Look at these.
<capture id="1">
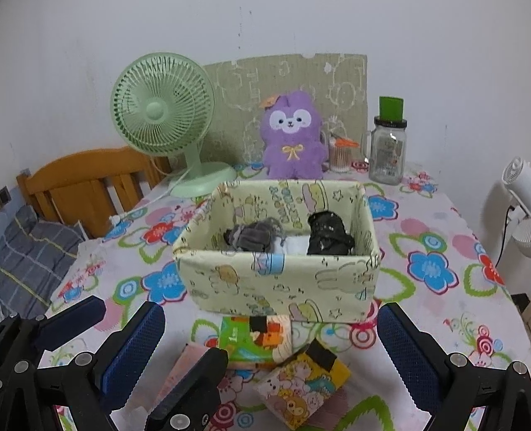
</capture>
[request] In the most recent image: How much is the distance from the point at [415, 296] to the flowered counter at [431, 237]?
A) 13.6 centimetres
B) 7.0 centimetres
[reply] A) 13.6 centimetres
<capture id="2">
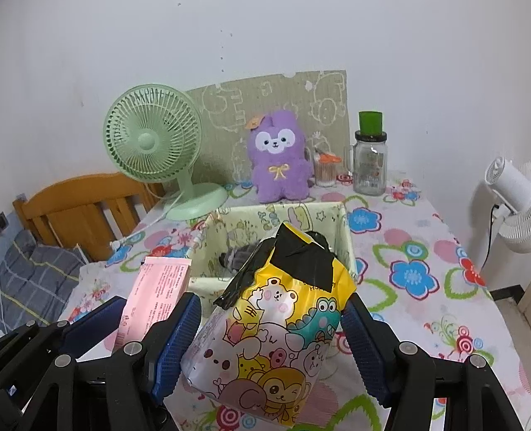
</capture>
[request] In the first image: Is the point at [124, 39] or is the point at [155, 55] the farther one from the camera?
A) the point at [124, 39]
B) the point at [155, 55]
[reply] A) the point at [124, 39]
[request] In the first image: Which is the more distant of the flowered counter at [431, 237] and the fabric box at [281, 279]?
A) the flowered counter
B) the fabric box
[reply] A) the flowered counter
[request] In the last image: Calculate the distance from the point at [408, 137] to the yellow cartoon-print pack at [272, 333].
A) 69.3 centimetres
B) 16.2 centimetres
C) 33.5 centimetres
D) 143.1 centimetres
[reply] A) 69.3 centimetres
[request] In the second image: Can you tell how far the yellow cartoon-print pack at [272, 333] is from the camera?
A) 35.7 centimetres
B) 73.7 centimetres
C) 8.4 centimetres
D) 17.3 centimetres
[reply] C) 8.4 centimetres
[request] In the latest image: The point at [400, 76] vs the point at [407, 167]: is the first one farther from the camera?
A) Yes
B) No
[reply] B) No
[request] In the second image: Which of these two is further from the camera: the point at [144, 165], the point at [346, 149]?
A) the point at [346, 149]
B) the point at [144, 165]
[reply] A) the point at [346, 149]
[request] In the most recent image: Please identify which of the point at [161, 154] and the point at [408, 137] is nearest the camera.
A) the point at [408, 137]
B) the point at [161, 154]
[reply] B) the point at [161, 154]
